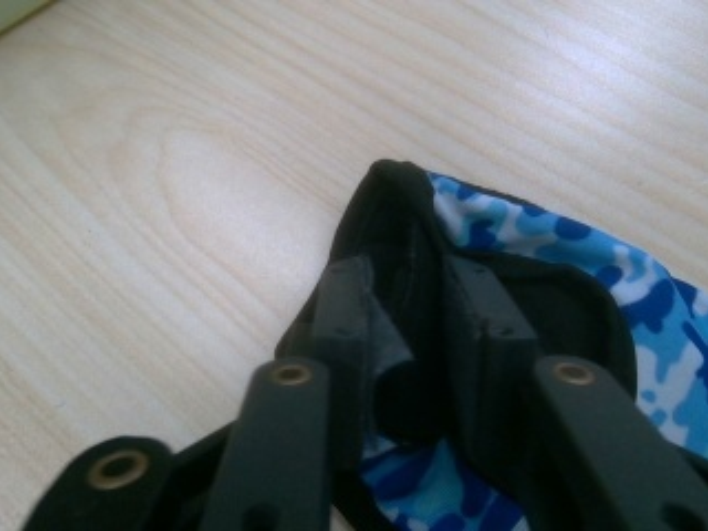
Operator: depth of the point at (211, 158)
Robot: approx. 13.6 centimeters
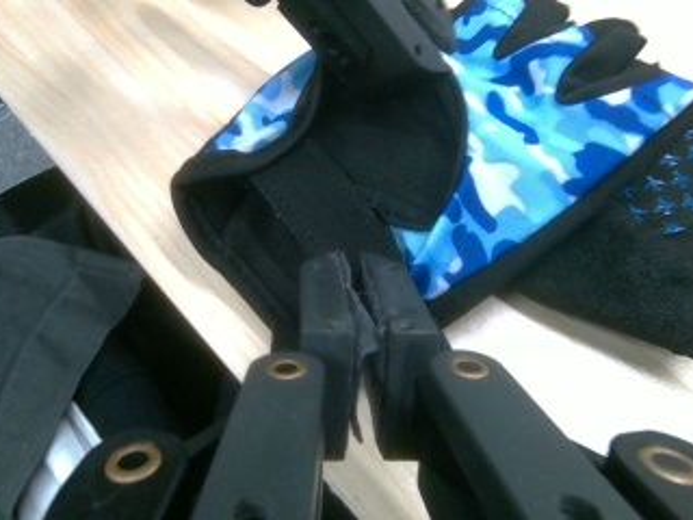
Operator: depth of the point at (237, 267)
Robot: approx. 12.4 centimeters
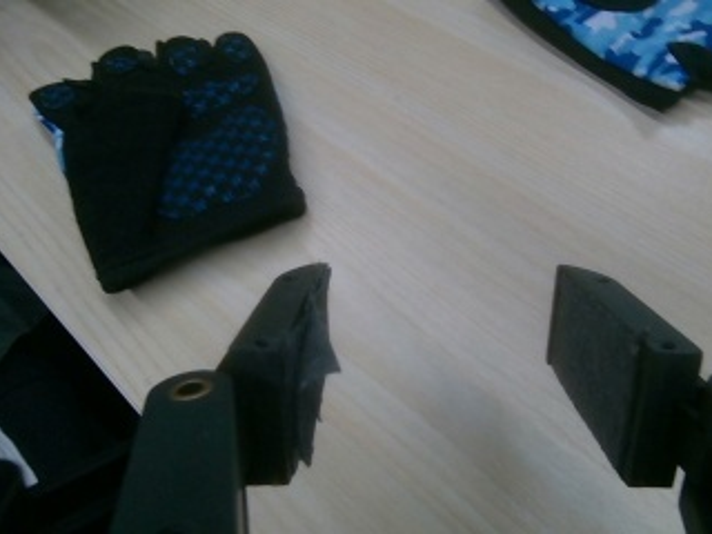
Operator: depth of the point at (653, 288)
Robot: approx. 14.5 centimeters
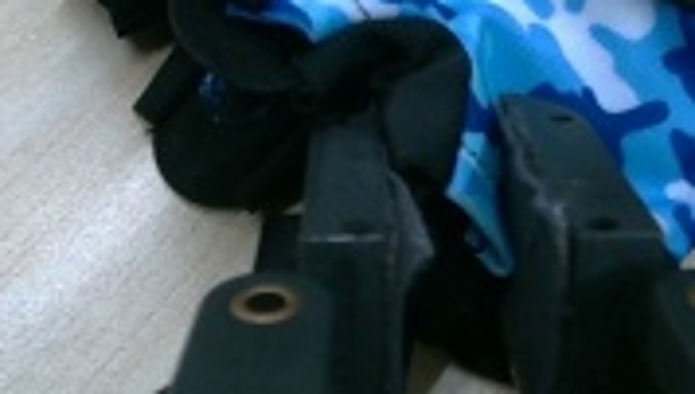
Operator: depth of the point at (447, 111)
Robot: approx. 8.5 centimeters
